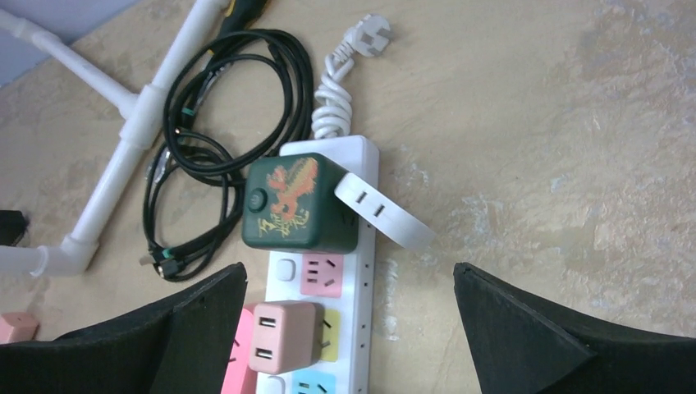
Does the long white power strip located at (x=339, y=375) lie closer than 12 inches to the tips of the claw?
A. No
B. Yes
B.
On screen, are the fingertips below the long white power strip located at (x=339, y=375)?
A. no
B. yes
A.
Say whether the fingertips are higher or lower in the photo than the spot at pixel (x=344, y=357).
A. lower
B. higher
B.
